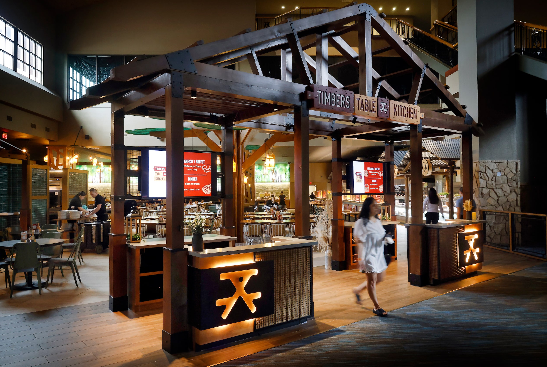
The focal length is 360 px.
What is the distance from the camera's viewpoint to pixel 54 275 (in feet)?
24.7

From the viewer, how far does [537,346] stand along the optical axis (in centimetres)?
381

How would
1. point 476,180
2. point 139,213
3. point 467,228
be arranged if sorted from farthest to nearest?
point 139,213 → point 476,180 → point 467,228

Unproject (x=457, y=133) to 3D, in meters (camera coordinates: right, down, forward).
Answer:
(4.08, -1.10, 8.01)

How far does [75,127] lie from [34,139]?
4.60 feet

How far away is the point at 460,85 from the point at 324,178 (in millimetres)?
11959

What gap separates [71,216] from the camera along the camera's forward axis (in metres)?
10.3

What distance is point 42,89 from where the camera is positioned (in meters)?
12.3

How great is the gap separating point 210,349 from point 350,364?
1.44 metres

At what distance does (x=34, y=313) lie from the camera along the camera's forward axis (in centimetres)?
501

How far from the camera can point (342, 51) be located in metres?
6.08

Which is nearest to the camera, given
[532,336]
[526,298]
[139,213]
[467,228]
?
[532,336]

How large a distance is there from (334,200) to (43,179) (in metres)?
10.1

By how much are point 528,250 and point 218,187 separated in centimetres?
893

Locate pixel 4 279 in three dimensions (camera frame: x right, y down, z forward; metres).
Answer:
(-5.28, 1.88, 7.16)

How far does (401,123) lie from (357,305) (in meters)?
3.09

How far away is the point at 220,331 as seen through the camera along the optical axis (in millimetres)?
3914

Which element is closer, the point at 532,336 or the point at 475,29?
the point at 532,336

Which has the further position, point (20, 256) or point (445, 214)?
point (445, 214)

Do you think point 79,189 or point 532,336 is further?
point 79,189

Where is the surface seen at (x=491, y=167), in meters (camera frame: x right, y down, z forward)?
(6.29, -0.46, 10.43)

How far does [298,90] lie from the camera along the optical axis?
491cm

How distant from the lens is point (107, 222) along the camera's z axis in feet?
34.0
